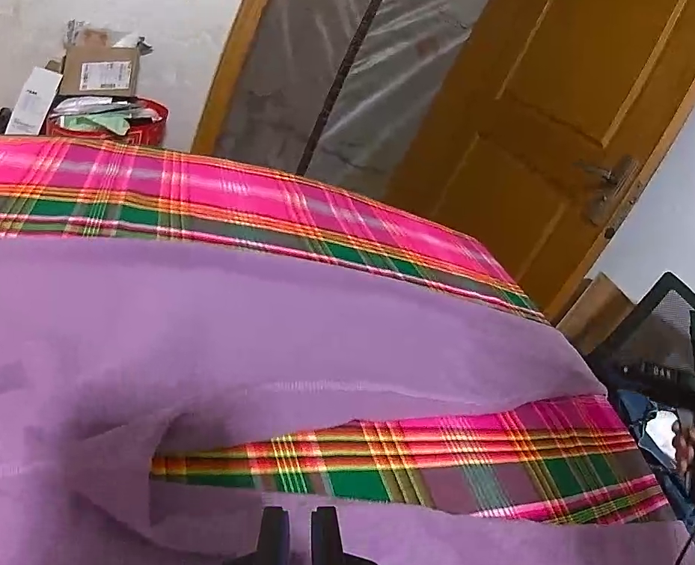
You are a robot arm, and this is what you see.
From the viewpoint of this photo, the pink plaid tablecloth at (189, 193) is forty-five centimetres away.
The 3D distance between point (73, 211) and the pink plaid tablecloth at (189, 193) comes to thirteen centimetres.
Between the lilac garment at (10, 414) and the wooden door at (593, 77), the one more in the foreground is the lilac garment.
